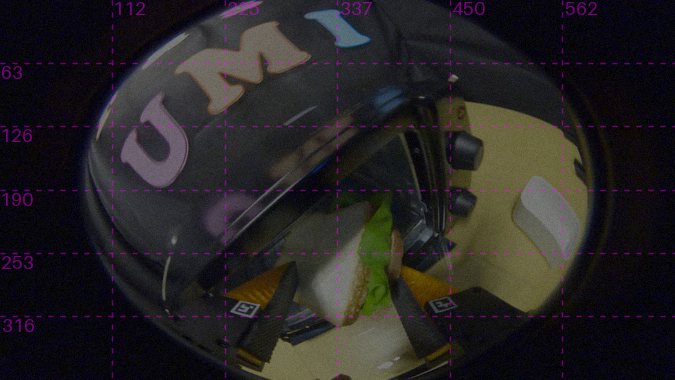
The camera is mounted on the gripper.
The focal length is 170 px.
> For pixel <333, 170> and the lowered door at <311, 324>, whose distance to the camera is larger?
The lowered door at <311, 324>.
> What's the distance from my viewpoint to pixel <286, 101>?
42.0 cm.
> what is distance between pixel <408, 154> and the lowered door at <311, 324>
21.5 cm.
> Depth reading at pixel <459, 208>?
13.5 cm.
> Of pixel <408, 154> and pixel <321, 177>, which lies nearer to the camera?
Pixel <321, 177>.
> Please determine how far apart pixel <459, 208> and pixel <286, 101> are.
51.8 cm.
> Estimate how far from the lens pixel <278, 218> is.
6.8 cm.
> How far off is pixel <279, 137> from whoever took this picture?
47.0 cm.
